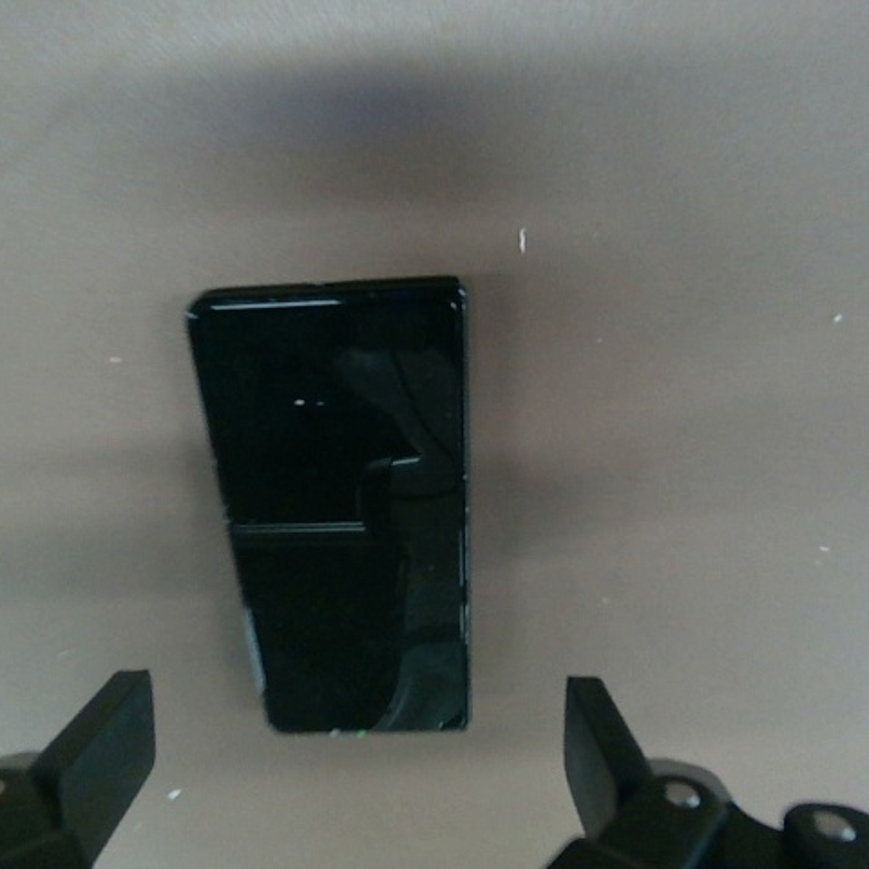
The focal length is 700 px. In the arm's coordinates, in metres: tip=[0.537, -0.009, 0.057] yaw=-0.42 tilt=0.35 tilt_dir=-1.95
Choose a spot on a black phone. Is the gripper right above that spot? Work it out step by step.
Black phone: pixel (332, 384)
Going straight down, the gripper lands at: (370, 557)
Error right in the picture ≈ -0.009 m
Error up in the picture ≈ 0.056 m
Picture right, in the arm's axes = (cos(yaw), sin(yaw)) = (cos(-0.42), sin(-0.42)) = (0.913, -0.408)
Picture up, in the arm's axes = (-sin(yaw), cos(yaw)) = (0.408, 0.913)
Move = error right × picture right + error up × picture up = -0.009 × (0.913, -0.408) + 0.056 × (0.408, 0.913) = (0.015, 0.055) m
Target = tip + move = (0.537, -0.009) + (0.015, 0.055) = (0.552, 0.046) m
Length of the move = √(0.015² + 0.055²) = 0.057 m
Lined up (within 0.02 m)? 0.057 ≥ 0.02, so no
